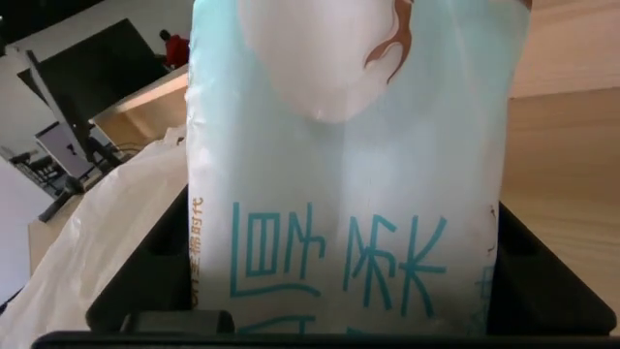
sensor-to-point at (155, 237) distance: 8.6 centimeters
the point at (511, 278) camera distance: 7.7 centimeters
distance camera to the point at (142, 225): 36.1 centimeters
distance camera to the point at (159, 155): 37.5 centimeters
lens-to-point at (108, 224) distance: 35.9 centimeters
